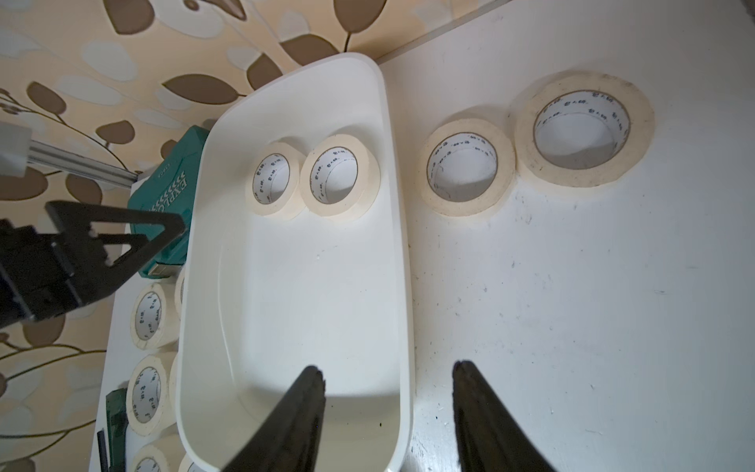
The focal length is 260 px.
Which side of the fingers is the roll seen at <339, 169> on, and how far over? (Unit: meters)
Roughly 0.068 meters to the left.
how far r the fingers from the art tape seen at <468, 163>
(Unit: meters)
It measures 0.300 meters.
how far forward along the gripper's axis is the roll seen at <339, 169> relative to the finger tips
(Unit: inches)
Roughly 13.7 inches.
